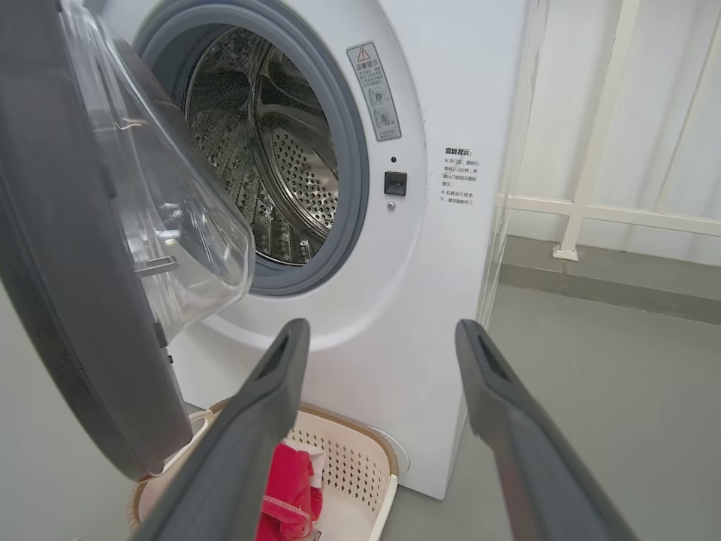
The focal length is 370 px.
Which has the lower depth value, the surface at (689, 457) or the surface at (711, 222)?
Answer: surface at (689, 457)
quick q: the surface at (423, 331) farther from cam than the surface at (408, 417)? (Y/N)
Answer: N
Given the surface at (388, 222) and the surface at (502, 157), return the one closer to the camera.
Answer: surface at (502, 157)
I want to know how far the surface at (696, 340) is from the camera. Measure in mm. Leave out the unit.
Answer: 903
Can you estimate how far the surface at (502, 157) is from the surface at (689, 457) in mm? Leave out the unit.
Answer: 687
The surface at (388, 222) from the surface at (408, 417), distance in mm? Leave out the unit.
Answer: 267
